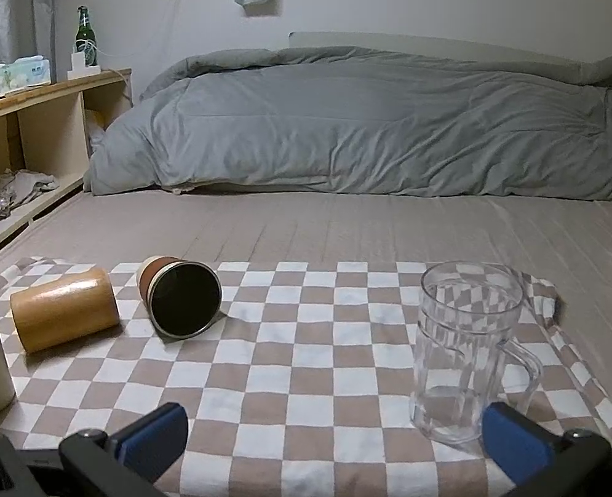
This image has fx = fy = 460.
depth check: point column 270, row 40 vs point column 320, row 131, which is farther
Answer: Point column 270, row 40
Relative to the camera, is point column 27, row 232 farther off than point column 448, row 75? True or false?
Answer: False
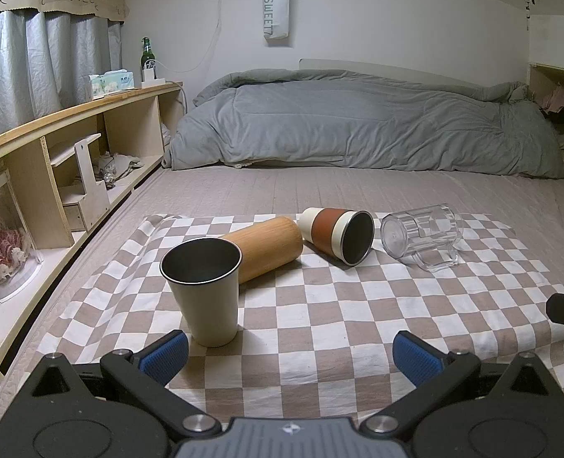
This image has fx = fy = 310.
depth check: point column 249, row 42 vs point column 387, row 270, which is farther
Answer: Point column 249, row 42
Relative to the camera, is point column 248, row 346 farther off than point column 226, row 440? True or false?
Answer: True
